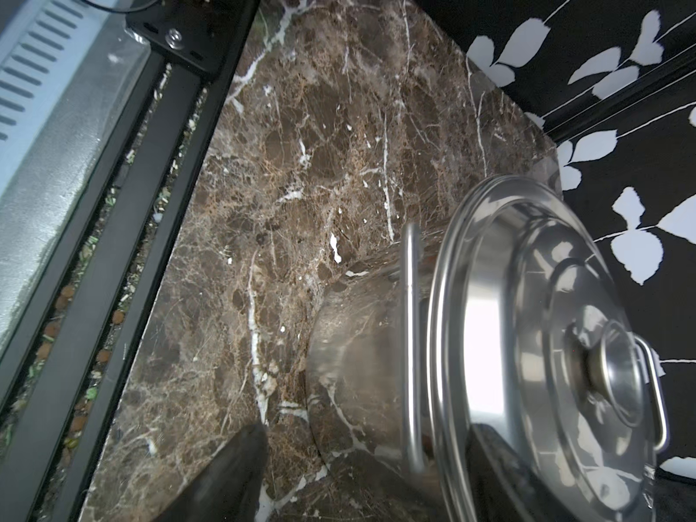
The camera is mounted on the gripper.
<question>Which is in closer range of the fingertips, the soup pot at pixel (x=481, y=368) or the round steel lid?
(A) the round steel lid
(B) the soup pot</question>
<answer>B</answer>
